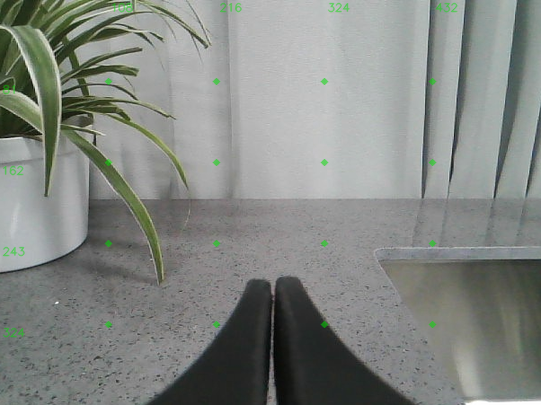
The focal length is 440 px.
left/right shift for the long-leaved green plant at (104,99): Left: 17.2 cm.
